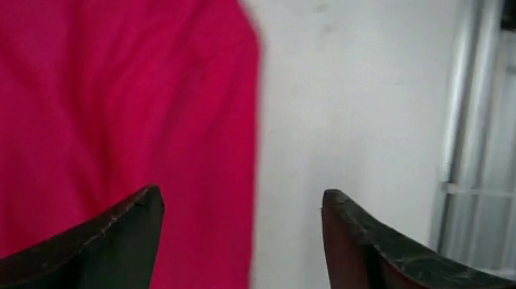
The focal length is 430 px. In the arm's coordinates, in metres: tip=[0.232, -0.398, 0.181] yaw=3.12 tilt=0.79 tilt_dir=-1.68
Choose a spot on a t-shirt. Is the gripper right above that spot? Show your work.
T-shirt: at (58, 82)
Going straight down, the gripper lands at: (229, 151)
Error right in the image: about -0.120 m
Error up in the image: about 0.049 m
Image right, in the arm's axes = (cos(yaw), sin(yaw)) = (cos(3.12), sin(3.12)) = (-1.000, 0.022)
Image up, in the arm's axes = (-sin(yaw), cos(yaw)) = (-0.022, -1.000)
Move = error right * image right + error up * image up = -0.120 * (-1.000, 0.022) + 0.049 * (-0.022, -1.000) = (0.119, -0.052) m
Goal = tip + move = (0.232, -0.398) + (0.119, -0.052) = (0.351, -0.450) m
Length of the move = sqrt(0.119^2 + (-0.052)^2) = 0.130 m
Lined up (within 0.02 m)? 0.130 >= 0.02, so no
